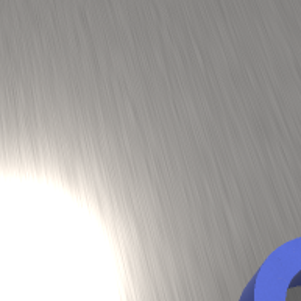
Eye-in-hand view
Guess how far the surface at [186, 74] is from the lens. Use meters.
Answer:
roughly 0.275 m
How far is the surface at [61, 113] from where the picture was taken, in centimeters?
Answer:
roughly 25.3 cm
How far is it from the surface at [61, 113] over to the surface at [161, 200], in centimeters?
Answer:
roughly 5.2 cm
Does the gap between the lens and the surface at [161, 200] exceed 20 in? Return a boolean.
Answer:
false
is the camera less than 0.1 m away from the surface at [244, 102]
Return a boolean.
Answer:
false
